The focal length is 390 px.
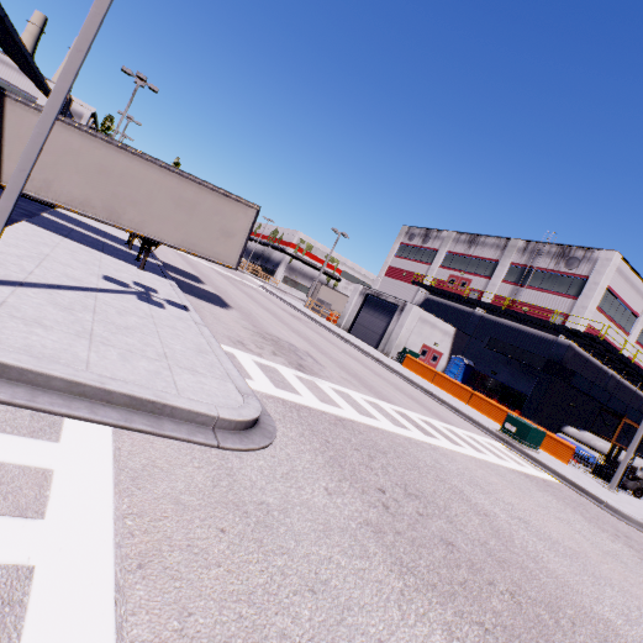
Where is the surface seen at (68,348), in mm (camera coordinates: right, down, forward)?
(-3486, 364, 5377)

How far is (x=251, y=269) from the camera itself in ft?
250

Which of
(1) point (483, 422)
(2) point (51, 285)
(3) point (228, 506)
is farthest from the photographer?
(1) point (483, 422)

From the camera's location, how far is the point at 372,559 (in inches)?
187

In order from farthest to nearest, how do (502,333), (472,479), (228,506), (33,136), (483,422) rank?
(502,333) > (483,422) > (472,479) > (33,136) > (228,506)

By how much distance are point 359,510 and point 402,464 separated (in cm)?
320

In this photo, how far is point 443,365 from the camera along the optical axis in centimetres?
3674

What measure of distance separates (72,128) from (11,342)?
1092cm

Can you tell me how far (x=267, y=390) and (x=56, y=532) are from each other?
602 centimetres

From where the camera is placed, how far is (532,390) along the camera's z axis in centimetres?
3126

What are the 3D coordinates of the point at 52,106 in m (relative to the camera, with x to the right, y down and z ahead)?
(-4.08, -3.26, 5.69)

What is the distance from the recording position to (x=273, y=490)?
16.7 feet

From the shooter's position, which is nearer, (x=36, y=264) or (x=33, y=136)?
(x=33, y=136)

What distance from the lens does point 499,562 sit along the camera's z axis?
6403mm

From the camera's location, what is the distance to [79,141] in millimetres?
12530

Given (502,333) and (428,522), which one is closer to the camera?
(428,522)

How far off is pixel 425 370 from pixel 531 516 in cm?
2029

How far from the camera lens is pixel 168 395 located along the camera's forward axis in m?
5.47

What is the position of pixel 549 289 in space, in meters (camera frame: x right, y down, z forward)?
(18.91, -2.75, 33.17)

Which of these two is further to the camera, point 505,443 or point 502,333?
point 502,333

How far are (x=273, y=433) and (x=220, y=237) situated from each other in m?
10.9

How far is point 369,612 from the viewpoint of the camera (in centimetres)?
390

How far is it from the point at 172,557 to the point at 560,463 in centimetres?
2196
